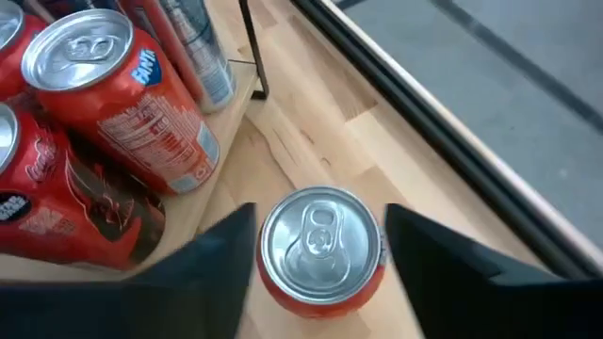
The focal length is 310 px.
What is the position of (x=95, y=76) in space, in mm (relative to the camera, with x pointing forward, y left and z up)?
(139, 93, 41)

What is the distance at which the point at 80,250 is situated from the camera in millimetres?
162

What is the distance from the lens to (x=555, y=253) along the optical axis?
22.4cm

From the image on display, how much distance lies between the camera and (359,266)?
13.3 centimetres

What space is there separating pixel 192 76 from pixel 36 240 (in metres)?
0.143

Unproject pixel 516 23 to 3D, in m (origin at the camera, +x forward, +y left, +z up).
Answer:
(1.490, -1.073, 0.708)

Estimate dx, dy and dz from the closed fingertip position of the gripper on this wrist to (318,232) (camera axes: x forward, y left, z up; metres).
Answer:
(0.033, 0.001, -0.012)

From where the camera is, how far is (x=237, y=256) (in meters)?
0.080

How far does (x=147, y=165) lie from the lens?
0.188 metres

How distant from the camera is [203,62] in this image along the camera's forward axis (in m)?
0.227

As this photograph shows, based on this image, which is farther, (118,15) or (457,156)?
(457,156)

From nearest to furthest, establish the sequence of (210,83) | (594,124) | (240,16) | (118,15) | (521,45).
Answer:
(118,15)
(210,83)
(240,16)
(594,124)
(521,45)

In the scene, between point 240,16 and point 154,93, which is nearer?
point 154,93

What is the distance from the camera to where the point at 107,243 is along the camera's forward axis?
0.174 meters

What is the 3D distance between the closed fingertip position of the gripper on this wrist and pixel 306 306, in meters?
0.047

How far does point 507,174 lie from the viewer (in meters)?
0.253

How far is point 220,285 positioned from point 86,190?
0.122 m

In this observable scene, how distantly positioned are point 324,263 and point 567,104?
5.190 ft

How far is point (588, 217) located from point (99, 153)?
4.570ft

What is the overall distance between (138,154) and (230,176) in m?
0.126

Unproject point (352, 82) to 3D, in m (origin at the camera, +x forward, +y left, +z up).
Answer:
(0.332, -0.059, 0.092)

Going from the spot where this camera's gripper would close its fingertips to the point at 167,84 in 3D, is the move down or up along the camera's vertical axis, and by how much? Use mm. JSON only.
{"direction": "up", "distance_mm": 63}

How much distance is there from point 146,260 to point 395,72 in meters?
0.282

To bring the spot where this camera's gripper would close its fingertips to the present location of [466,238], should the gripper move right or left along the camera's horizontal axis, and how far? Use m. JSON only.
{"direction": "right", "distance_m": 0.032}

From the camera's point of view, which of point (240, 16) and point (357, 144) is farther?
point (240, 16)

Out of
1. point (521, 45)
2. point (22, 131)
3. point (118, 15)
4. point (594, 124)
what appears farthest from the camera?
point (521, 45)

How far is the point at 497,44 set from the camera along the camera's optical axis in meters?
1.439
